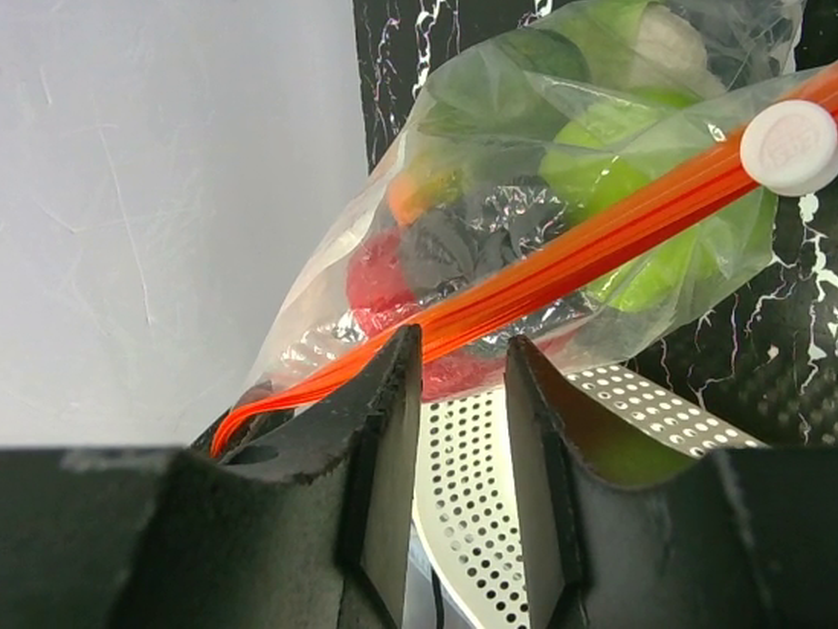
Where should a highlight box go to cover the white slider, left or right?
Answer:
right
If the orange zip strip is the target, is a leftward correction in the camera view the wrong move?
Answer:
yes
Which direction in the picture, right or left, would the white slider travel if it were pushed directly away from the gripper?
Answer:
right
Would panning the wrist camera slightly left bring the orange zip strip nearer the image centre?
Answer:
no
